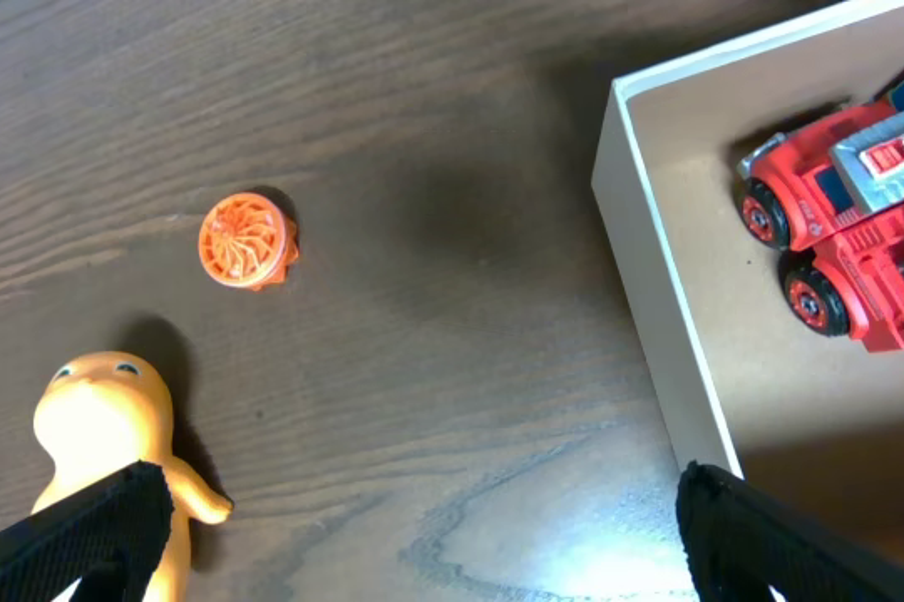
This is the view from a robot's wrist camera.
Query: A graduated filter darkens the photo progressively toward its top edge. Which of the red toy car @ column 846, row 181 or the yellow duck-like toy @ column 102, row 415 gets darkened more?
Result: the red toy car
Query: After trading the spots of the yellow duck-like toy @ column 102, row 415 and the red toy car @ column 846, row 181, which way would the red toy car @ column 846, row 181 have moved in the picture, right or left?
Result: left
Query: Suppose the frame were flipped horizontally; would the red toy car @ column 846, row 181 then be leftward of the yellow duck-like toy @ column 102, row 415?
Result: yes
